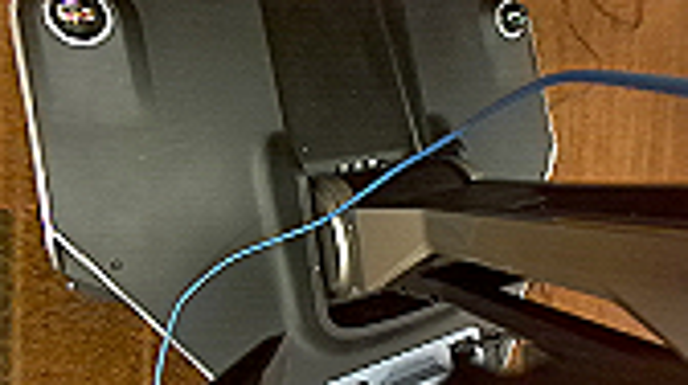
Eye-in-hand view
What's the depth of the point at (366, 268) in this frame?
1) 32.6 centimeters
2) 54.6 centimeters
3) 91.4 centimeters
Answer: 1
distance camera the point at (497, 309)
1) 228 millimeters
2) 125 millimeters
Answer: 1
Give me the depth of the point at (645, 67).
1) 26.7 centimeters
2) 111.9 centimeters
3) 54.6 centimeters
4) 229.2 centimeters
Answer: 2
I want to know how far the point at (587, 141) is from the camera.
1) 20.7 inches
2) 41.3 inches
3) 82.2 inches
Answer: 2
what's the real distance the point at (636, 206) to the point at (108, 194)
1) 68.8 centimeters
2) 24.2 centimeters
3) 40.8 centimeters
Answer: 3
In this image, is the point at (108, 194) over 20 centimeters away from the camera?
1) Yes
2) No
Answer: 1
